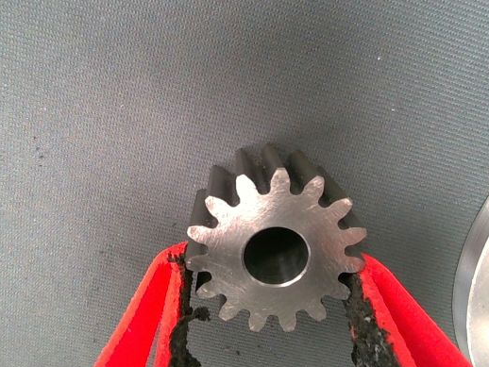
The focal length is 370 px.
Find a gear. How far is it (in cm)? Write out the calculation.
Location: (282, 267)
Endpoints: (209, 297), (333, 183)
Span in pixels = sqrt((333 - 209)^2 + (297 - 183)^2) = 168 px
Real span: about 3.9 cm
Depth = focal length * real span / span in pixels = 370 * 3.9 / 168 = 8.6 cm
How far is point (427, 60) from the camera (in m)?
0.100
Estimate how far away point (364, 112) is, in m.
0.104
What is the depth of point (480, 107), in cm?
10.4
